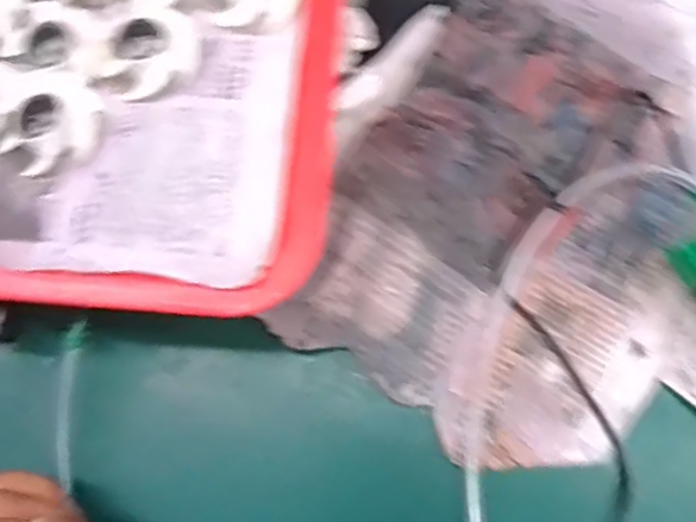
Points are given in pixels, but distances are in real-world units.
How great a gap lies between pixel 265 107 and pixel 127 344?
145 mm

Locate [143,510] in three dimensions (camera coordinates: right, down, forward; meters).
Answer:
(-0.100, 0.118, 0.351)

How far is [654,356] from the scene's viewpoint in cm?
35.5

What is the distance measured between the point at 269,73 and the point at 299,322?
4.86 inches

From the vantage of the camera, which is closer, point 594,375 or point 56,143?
point 56,143

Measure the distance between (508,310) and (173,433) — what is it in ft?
0.585

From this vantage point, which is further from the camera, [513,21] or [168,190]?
[513,21]

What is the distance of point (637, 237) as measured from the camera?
368 millimetres

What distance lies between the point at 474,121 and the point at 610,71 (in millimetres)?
82

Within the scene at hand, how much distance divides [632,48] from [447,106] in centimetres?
10.8

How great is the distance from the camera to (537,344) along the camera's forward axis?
35.8 centimetres

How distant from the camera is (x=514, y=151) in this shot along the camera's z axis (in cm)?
37.2

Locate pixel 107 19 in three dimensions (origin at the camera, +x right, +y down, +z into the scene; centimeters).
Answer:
(-10.7, -10.9, 29.7)

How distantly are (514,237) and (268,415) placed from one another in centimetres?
15.5

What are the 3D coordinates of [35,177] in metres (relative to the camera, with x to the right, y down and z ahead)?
(-0.133, -0.036, 0.288)

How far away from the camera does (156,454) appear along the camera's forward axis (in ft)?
1.173

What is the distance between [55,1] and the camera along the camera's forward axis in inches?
11.71

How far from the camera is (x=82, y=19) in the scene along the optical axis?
11.64 inches

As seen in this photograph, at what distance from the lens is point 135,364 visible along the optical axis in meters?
0.360

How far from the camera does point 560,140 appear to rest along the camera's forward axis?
377 millimetres
